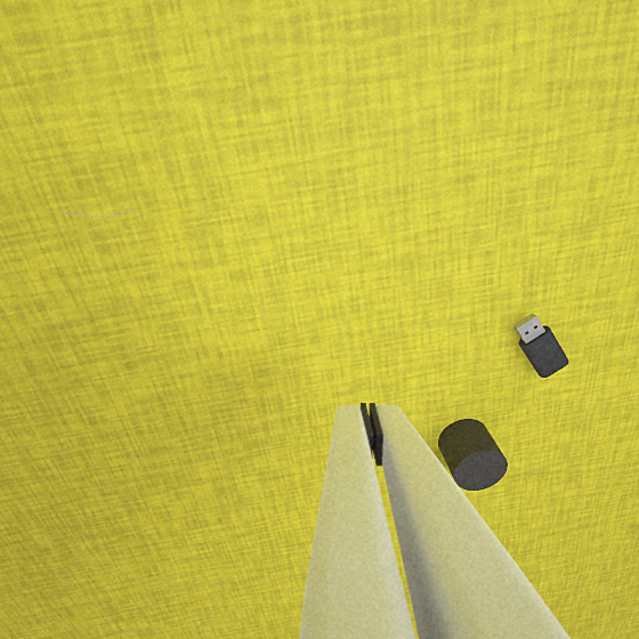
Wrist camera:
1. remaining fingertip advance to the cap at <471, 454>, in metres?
About 0.107 m, forward only.
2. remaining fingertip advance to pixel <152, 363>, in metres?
About 0.108 m, forward only.
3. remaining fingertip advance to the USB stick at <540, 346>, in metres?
About 0.119 m, forward only.
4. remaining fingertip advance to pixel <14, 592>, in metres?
About 0.129 m, forward only.
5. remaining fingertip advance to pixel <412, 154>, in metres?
About 0.102 m, forward only.
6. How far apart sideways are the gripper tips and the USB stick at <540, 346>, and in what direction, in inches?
4.2 in right.
